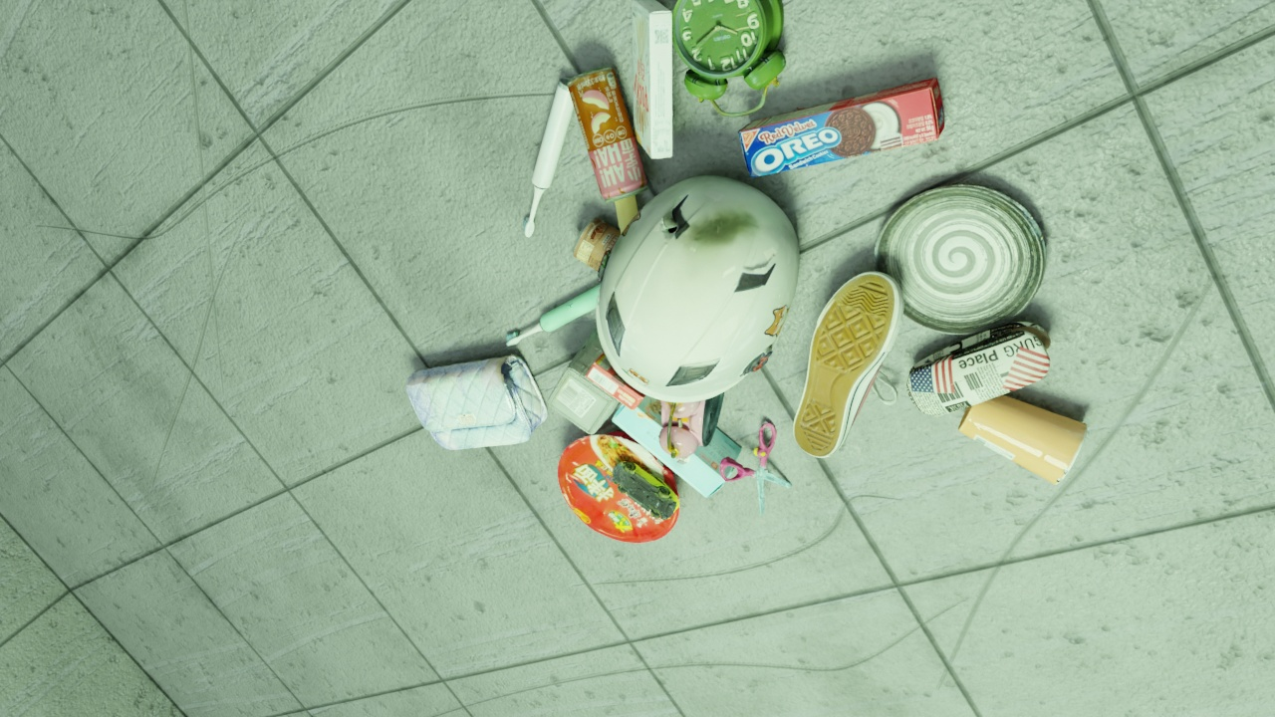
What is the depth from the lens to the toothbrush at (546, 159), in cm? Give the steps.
Opposite edges: (567, 81), (526, 236)
Physical size across the line of sight ≈ 20.2 cm
Size in pixels = √((567 − 526)² + (236 − 81)²) = 160 px
Focal length ≈ 910 px
Depth = focal length × physical size / size in pixels = 910 × 20.2 / 160 = 114.9 cm
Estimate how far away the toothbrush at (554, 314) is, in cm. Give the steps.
Opposite edges: (506, 344), (599, 294)
Physical size across the line of sight ≈ 14.5 cm
Size in pixels = √((599 − 506)² + (344 − 294)²) = 106 px
Depth = focal length × physical size / size in pixels = 910 × 14.5 / 106 = 124.5 cm
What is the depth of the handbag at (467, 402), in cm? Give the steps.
Opposite edges: (415, 414), (542, 394)
Physical size across the line of sight ≈ 19.2 cm
Size in pixels = √((542 − 415)² + (414 − 394)²) = 129 px
Depth = focal length × physical size / size in pixels = 910 × 19.2 / 129 = 135.4 cm
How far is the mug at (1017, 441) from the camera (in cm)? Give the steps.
Opposite edges: (966, 410), (1073, 464)
Physical size across the line of sight ≈ 13.9 cm
Size in pixels = √((1073 − 966)² + (464 − 410)²) = 120 px
Depth = focal length × physical size / size in pixels = 910 × 13.9 / 120 = 105.4 cm
